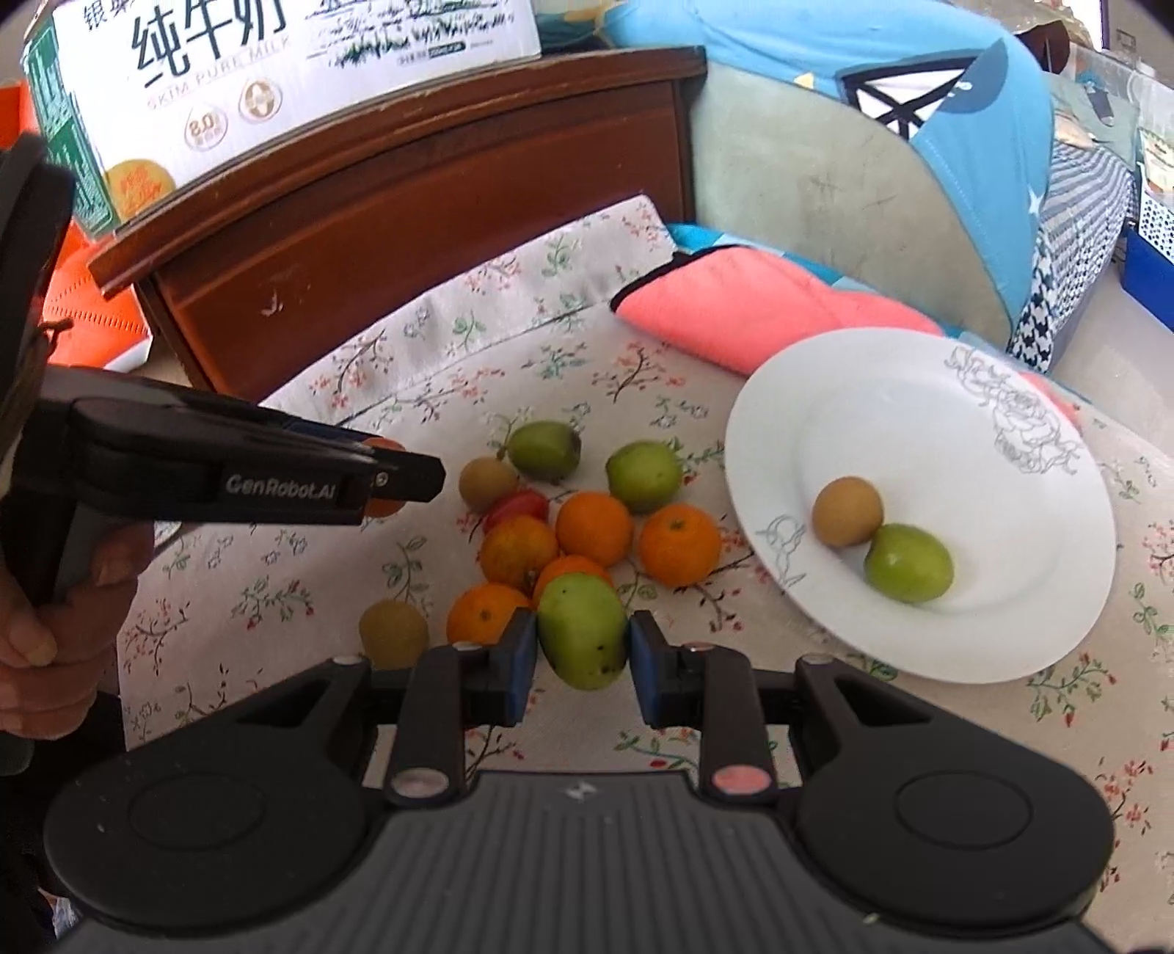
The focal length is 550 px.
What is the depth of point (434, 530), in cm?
25.4
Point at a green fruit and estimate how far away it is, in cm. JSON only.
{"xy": [907, 564], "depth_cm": 17.2}
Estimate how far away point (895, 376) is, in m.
0.26
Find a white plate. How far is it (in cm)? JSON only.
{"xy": [968, 455], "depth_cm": 22.1}
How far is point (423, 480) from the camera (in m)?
0.19
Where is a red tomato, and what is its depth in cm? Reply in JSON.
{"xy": [523, 501], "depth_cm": 23.2}
